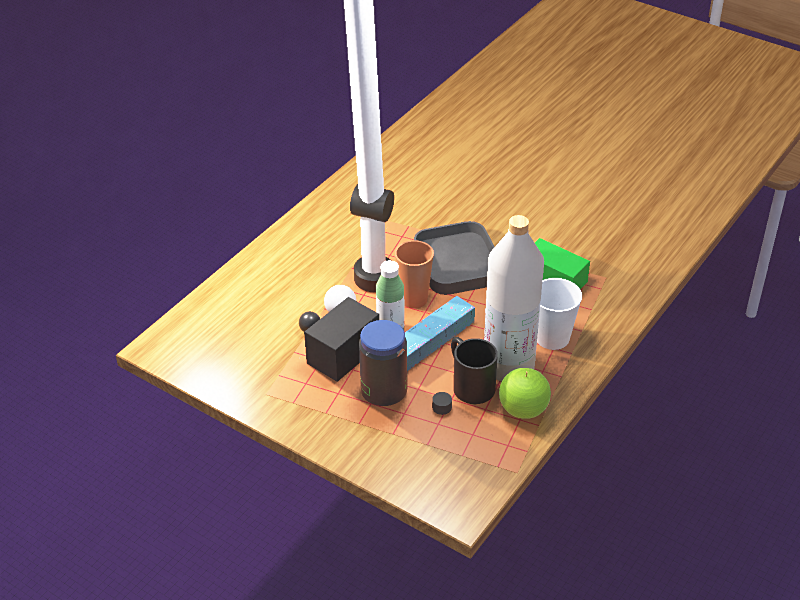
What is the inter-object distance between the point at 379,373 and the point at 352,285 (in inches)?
12.57

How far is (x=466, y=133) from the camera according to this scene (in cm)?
268.3

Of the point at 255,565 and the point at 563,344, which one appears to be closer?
the point at 563,344

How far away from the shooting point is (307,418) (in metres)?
2.09

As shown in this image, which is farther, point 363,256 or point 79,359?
point 79,359

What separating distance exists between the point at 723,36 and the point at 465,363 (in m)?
1.26

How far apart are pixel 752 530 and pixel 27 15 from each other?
3.20 metres

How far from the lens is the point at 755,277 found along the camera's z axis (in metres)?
3.39

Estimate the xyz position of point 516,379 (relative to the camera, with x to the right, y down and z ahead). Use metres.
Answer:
(0.186, 0.127, 2.050)

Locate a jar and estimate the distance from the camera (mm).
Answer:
(383,363), 2036 mm

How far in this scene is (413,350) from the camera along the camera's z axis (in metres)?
2.15

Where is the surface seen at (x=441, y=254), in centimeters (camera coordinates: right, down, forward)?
(7.7, -8.5, 239.0)

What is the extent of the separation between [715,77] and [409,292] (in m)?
1.01

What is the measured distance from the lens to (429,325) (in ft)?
7.22

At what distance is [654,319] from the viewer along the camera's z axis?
89.66 inches

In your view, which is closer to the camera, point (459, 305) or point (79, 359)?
point (459, 305)

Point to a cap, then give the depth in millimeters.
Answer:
(442, 403), 2086 millimeters

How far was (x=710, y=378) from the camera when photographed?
331.1 cm

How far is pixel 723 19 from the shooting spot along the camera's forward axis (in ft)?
11.35
